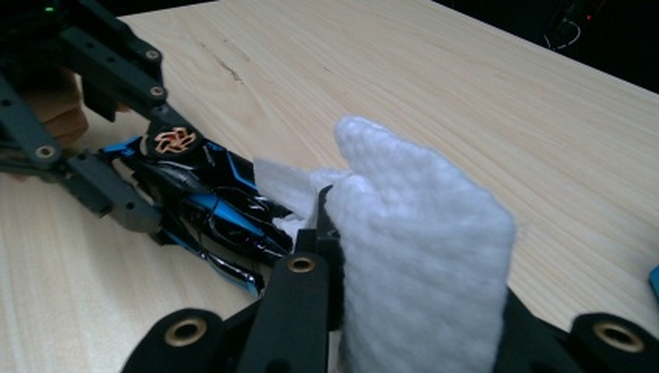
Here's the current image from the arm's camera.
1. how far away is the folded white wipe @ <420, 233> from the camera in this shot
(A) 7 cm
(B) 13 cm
(A) 7 cm
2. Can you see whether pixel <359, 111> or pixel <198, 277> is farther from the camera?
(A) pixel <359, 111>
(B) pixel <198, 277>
(A) pixel <359, 111>
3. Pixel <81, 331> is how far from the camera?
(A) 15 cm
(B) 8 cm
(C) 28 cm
(A) 15 cm
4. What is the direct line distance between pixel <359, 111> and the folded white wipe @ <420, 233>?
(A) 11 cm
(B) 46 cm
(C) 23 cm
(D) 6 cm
(C) 23 cm
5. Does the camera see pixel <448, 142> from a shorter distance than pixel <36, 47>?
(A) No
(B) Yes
(A) No
